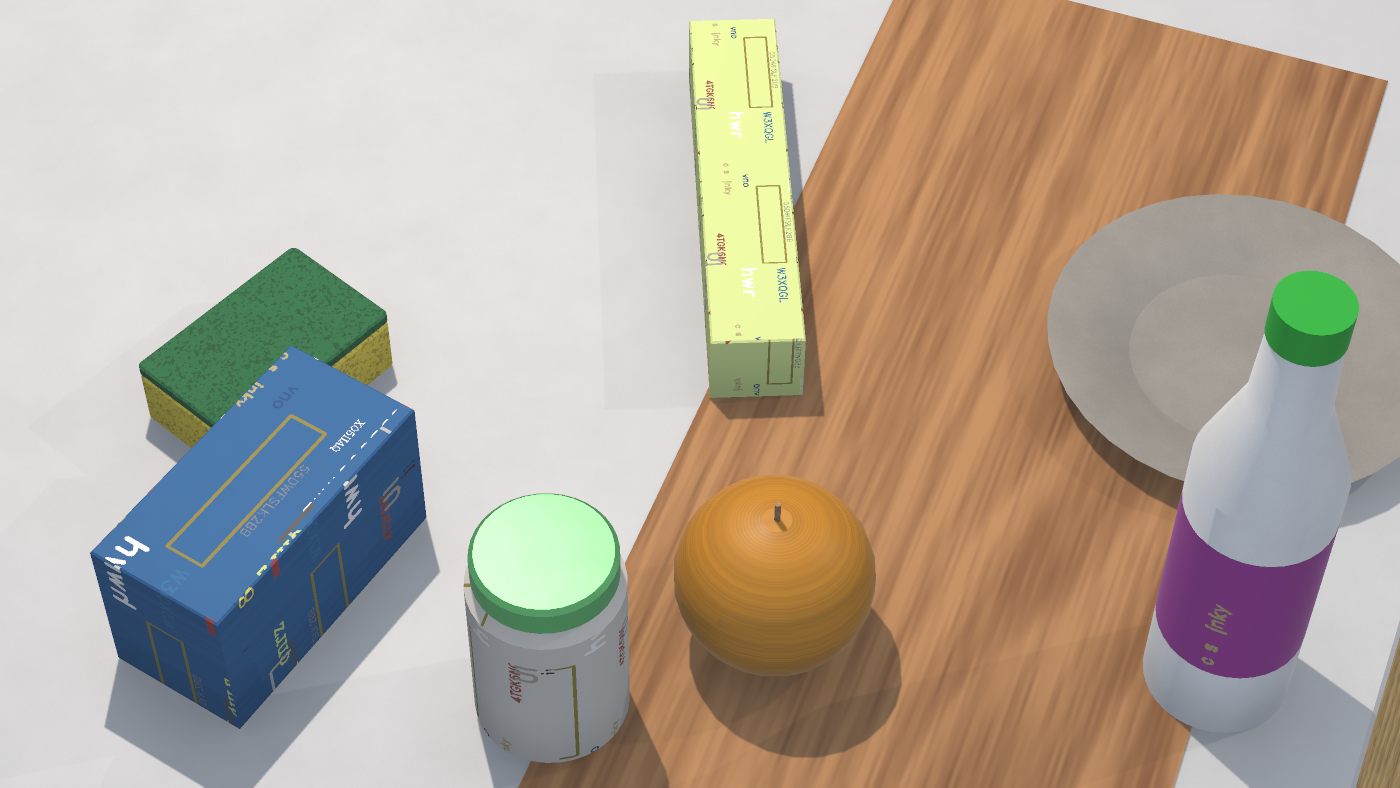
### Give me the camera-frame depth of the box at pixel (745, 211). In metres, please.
1.26 metres

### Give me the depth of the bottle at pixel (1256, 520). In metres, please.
1.03 metres

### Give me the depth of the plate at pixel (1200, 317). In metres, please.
1.27 metres

